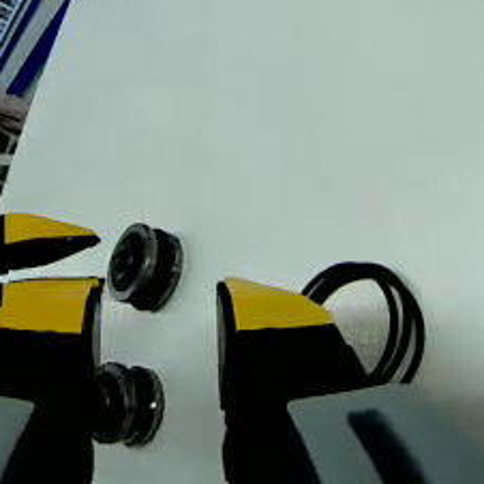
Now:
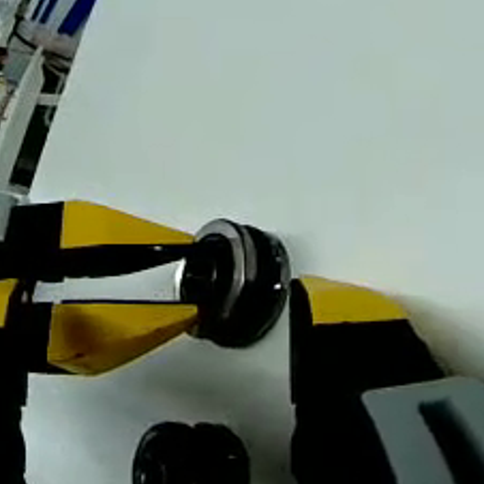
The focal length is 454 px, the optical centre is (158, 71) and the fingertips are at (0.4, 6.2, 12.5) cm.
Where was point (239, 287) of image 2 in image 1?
[148, 269]
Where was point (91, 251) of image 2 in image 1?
[23, 244]
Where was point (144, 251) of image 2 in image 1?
[61, 243]
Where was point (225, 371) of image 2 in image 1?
[137, 328]
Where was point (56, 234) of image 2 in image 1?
[1, 236]
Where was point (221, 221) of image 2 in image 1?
[138, 225]
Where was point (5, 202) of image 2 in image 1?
out of view
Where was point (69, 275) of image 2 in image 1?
[13, 268]
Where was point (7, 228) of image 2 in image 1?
out of view
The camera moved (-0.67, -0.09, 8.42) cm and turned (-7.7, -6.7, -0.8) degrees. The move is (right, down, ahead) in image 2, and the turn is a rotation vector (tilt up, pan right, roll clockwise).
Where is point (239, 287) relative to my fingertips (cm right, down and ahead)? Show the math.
Match in image 1: (148, 269)
Lens distortion: significant, but it mostly cancels in the depth
With the camera's turn undone = (148, 269) rotated by (7.7, 6.7, 0.8) degrees = (198, 201)
Parallax in y = 201 − 287 = -86 px
Pixels from centre = 201 − 71 = 130 px
Depth = (focal length × move down − pixels from centre × move ahead) / parallax = (454 × (-0.09) − 130 × 8.42) / (-86) = (-40.86 − 1094.6) / (-86) = -1135.46 / (-86) = 13.2 cm
Right of the camera ≈ 2.6 cm
Down from the camera ≈ 6.9 cm
Offset = (right, down, depth) − fingertips = (2.6, 6.9, 13.2) − (0.4, 6.2, 12.5) = (2.2, 0.7, 0.7) cm
Between the fingers? maybe
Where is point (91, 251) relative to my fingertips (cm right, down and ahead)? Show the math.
Match in image 1: (23, 244)
Lens distortion: too large to triangulate
Estimated depth ≈ 14.5 cm
Right of the camera ≈ -2.3 cm
Down from the camera ≈ 6.1 cm
Offset = (right, down, depth) − fingertips = (-2.3, 6.1, 14.5) − (0.4, 6.2, 12.5) = (-2.7, -0.1, 2.0) cm
Between the fingers? no
